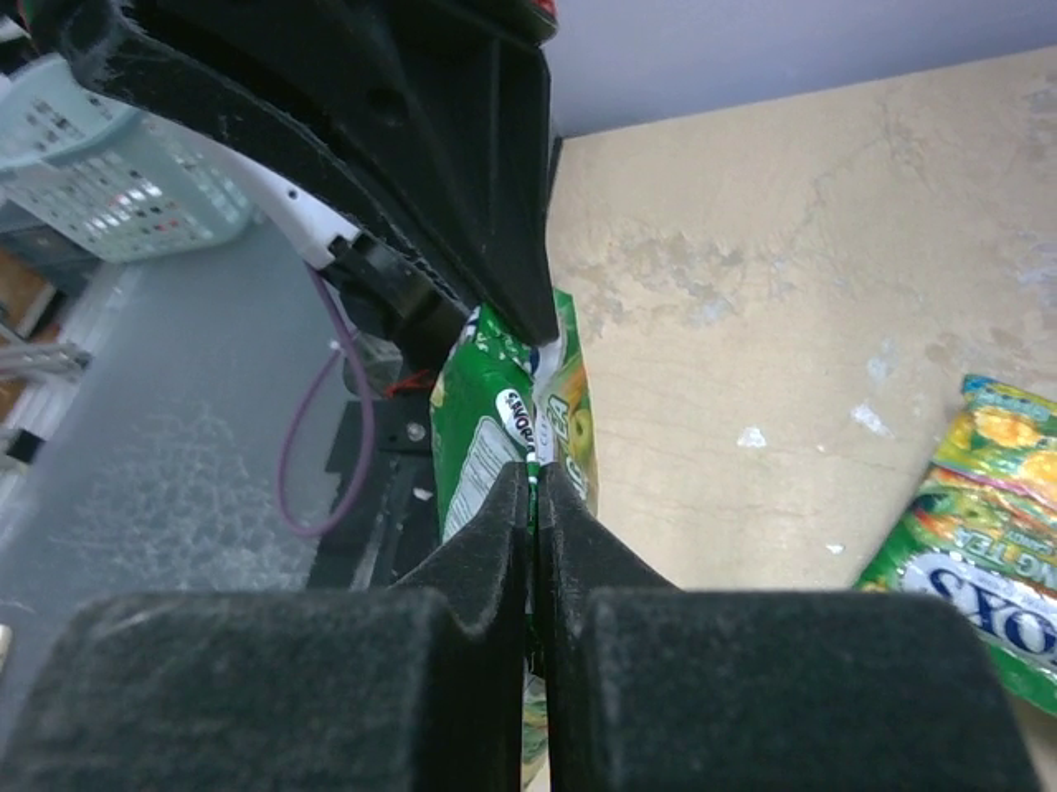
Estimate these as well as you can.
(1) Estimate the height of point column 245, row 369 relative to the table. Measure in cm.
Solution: 0.0
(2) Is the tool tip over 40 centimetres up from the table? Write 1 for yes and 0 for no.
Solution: 0
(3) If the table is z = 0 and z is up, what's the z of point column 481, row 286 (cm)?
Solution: 27.7
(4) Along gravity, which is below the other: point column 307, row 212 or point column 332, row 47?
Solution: point column 307, row 212
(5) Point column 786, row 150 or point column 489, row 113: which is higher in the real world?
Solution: point column 489, row 113
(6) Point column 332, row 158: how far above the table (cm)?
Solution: 31.7
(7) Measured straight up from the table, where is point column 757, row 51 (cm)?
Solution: 2.5
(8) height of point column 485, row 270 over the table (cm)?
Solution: 28.1
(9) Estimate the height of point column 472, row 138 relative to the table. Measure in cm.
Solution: 30.0
